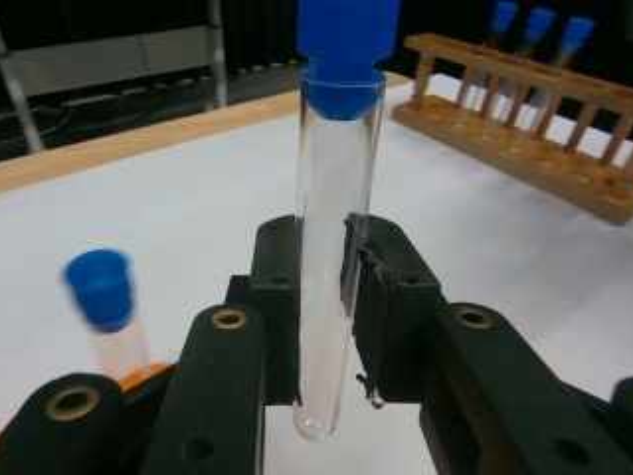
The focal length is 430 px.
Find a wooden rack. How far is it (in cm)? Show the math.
Location: (606, 189)
Edges: (527, 180), (557, 69)
Size in pixels = √((557 - 527)² + (180 - 69)²) = 115 px
Real size ≈ 9.0 cm
Distance = focal length · real size / size in pixels = 430 · 9.0 / 115 = 33.7 cm
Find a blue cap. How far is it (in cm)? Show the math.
Location: (97, 270)
Edges: (92, 252), (107, 332)
Size in pixels = √((107 - 92)² + (332 - 252)²) = 81 px
Real size ≈ 2.2 cm
Distance = focal length · real size / size in pixels = 430 · 2.2 / 81 = 11.7 cm
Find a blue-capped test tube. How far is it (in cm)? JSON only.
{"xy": [339, 175], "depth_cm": 6.9}
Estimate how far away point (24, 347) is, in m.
0.230
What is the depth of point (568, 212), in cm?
34.2
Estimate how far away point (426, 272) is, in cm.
7.8
